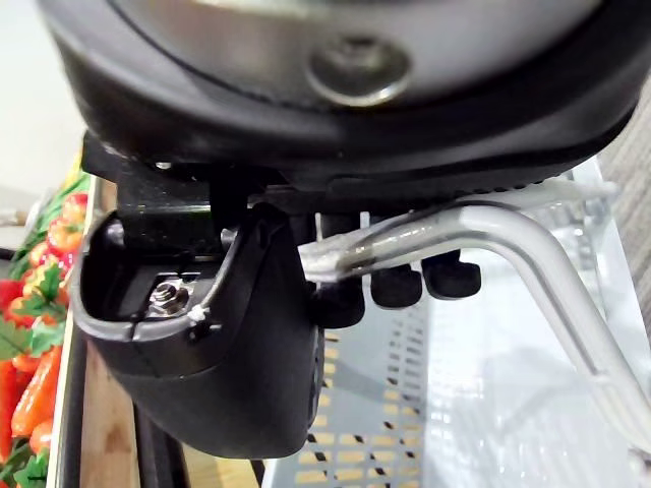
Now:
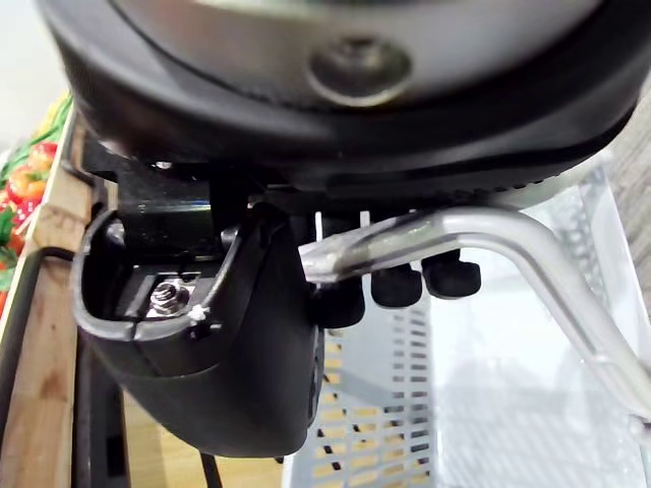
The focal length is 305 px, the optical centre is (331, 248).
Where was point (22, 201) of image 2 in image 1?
[63, 254]
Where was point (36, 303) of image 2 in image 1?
[90, 356]
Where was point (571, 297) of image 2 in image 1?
moved
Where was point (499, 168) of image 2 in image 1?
on the gripper
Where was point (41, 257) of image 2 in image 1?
hidden
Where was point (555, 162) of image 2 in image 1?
on the gripper
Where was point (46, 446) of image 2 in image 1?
out of view
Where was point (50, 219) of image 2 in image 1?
hidden
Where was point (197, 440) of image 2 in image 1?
on the gripper
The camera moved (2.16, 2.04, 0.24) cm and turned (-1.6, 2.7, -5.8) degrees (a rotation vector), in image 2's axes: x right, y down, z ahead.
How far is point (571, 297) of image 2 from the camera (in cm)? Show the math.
In image 1: it moved, so can't triangulate
Estimated depth ≈ 8.0 cm
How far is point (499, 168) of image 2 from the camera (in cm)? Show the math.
In image 1: it moves with the camera, so can't triangulate
Estimated depth ≈ 6.1 cm
